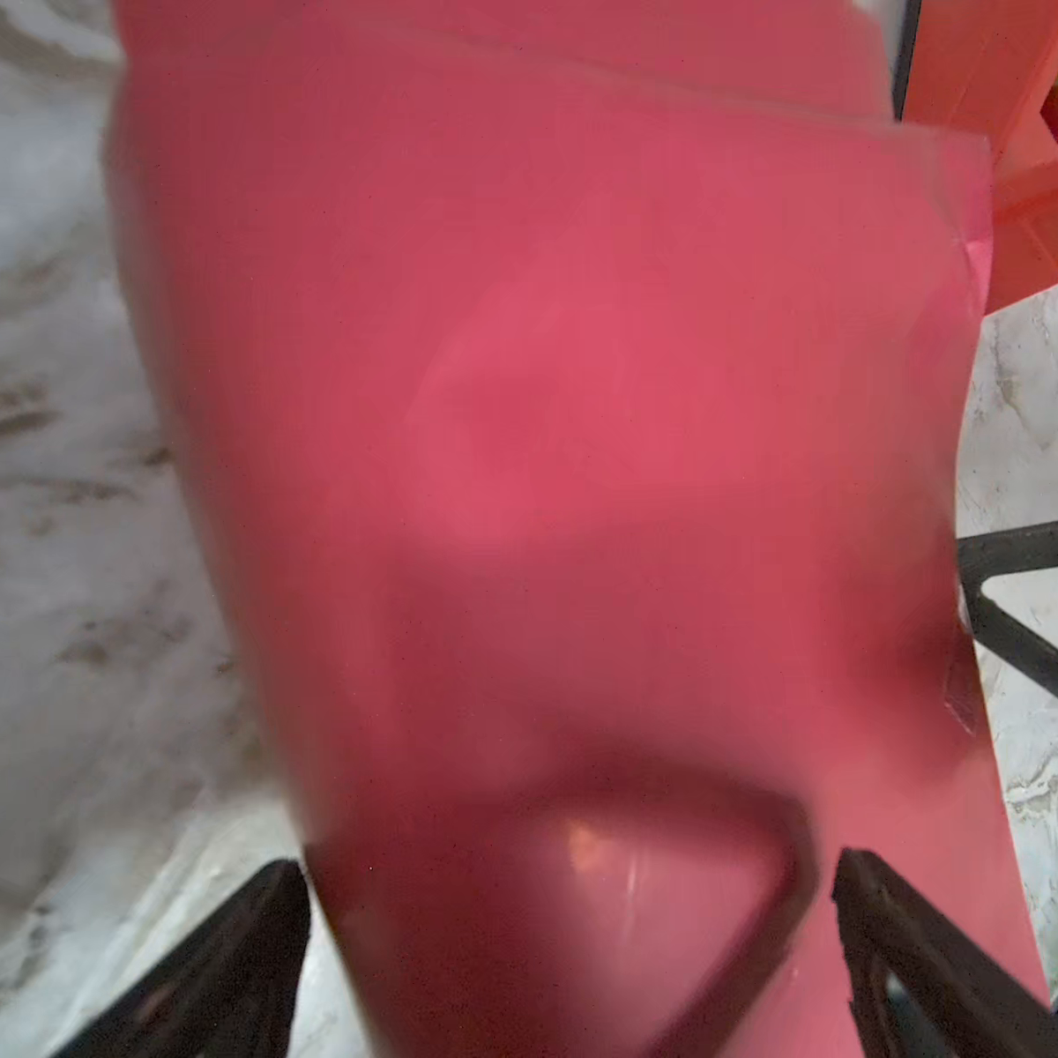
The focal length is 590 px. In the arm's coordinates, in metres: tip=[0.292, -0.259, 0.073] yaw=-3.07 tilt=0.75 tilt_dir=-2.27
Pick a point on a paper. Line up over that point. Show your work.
Paper: pixel (562, 413)
Where the gripper would land: (568, 902)
Gap right in the picture ≈ -0.013 m
Gap up in the picture ≈ 0.066 m
Picture right, in the arm's axes = (cos(yaw), sin(yaw)) = (cos(-3.07), sin(-3.07)) = (-0.997, -0.072)
Picture up, in the arm's axes = (-sin(yaw), cos(yaw)) = (0.072, -0.997)
Move = gap right * picture right + gap up * picture up = -0.013 * (-0.997, -0.072) + 0.066 * (0.072, -0.997) = (0.018, -0.065) m
Goal = tip + move = (0.292, -0.259) + (0.018, -0.065) = (0.310, -0.324) m
Length of the move = sqrt(0.018^2 + (-0.065)^2) = 0.067 m
Already lined up (within 0.02 m)? 0.067 >= 0.02, so no
